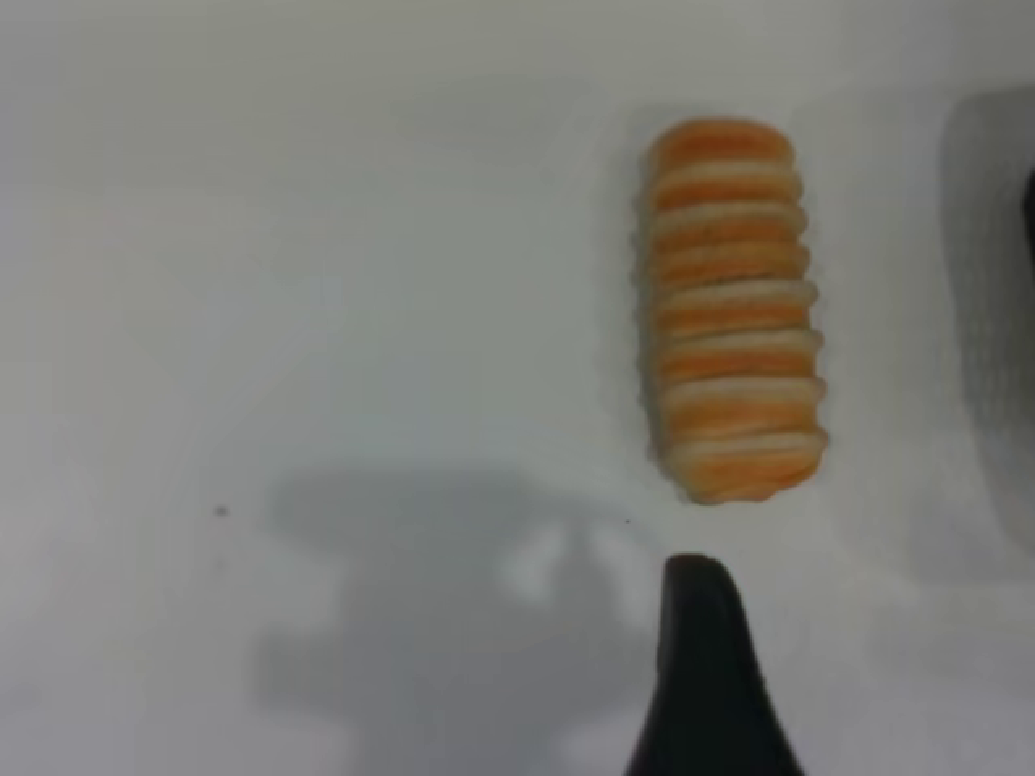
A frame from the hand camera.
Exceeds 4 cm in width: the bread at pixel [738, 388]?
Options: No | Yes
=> Yes
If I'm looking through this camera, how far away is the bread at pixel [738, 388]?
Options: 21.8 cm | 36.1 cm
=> 36.1 cm
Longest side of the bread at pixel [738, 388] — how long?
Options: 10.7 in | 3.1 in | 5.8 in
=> 5.8 in
